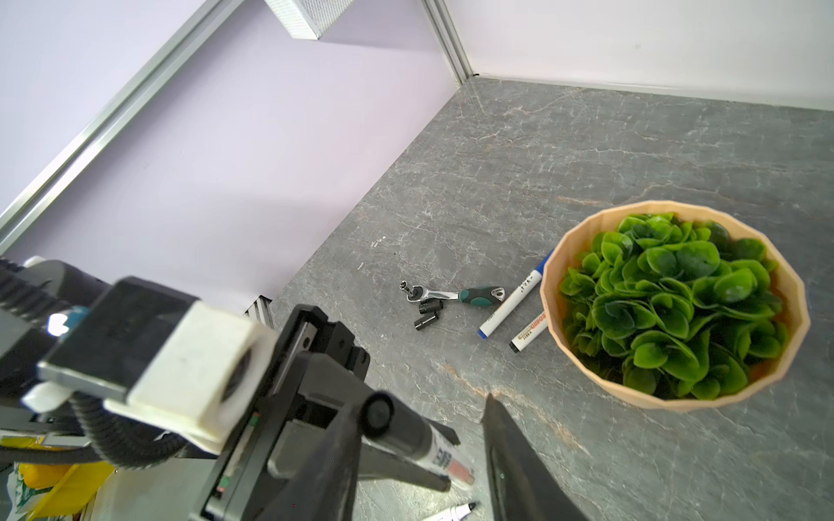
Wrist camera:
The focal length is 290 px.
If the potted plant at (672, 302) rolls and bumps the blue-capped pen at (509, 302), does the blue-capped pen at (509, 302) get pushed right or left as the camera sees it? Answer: Left.
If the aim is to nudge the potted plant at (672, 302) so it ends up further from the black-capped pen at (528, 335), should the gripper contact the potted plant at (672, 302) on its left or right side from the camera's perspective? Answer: Left.
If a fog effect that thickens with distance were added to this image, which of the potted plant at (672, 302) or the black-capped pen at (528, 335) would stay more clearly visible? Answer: The potted plant.
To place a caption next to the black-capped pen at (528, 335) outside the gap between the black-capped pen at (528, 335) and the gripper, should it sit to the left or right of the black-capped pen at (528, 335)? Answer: Right.
